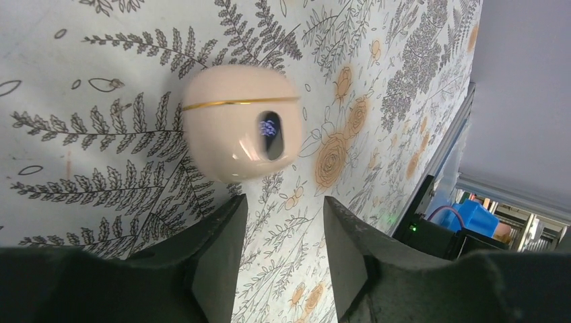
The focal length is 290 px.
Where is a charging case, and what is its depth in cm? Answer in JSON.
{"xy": [240, 101], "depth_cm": 10.2}
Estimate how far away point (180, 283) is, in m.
0.061
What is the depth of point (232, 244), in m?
0.116
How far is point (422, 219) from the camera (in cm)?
43.9
